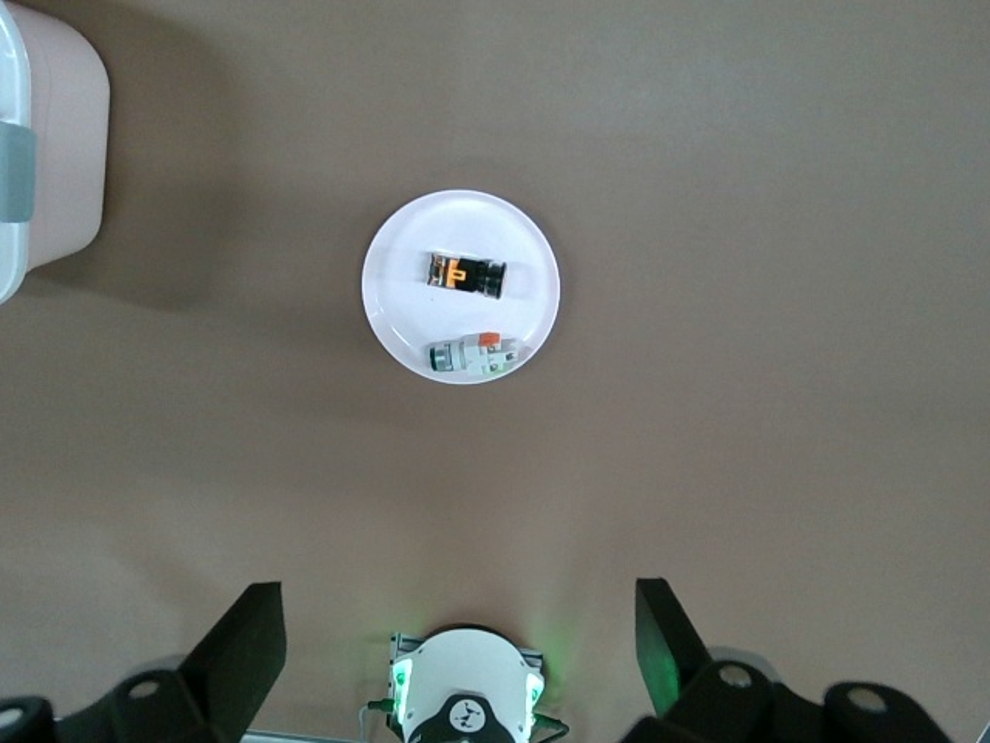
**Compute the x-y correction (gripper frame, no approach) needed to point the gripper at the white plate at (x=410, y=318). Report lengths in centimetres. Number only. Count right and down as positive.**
[-7.0, -6.5]

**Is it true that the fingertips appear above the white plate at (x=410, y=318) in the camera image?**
no

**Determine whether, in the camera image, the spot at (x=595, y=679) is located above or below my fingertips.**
below

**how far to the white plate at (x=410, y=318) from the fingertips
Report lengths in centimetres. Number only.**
43.8

